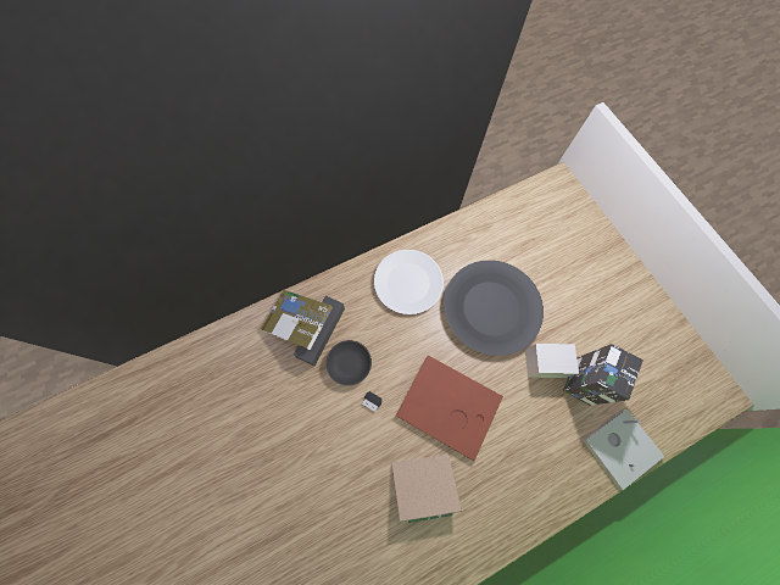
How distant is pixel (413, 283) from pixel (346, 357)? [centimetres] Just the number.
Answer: 21.8
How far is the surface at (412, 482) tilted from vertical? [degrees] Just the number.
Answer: 69
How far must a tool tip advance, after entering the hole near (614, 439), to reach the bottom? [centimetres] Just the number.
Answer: 1.3
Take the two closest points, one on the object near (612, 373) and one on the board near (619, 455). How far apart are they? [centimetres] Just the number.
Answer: 4.1
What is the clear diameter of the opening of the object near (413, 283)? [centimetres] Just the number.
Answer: 14.6
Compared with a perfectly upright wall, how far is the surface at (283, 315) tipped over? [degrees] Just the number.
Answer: 67
